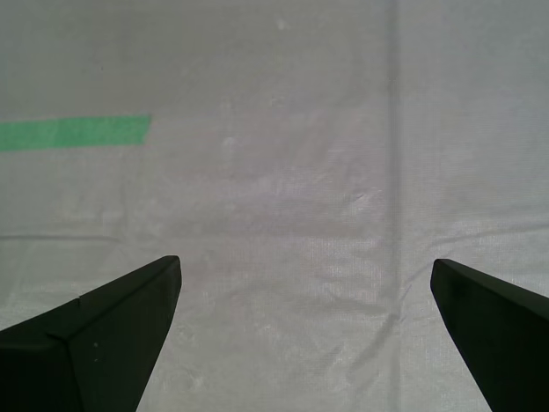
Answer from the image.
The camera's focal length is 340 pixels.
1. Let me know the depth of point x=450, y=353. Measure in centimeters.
24.5cm
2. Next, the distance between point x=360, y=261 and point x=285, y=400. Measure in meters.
0.119m
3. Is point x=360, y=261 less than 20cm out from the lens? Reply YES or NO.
NO
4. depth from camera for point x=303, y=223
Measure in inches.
9.2in
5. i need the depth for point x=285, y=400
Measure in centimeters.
25.0cm
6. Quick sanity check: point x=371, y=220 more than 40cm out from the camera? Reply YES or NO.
NO
